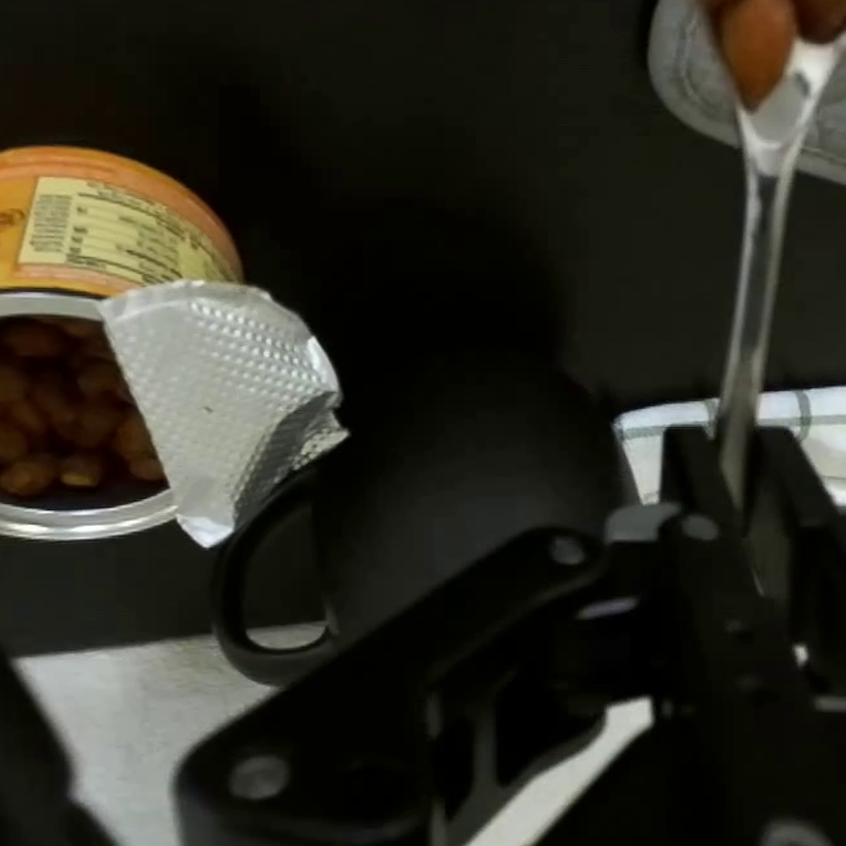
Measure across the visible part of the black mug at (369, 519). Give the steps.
Actual span ≈ 13.3 cm
Endpoints: (212, 595), (599, 410)
Span in the image = √((599 - 212)² + (595 - 410)²) = 429 px
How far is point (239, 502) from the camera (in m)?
0.24
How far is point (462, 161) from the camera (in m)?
0.27
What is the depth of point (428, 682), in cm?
9.6
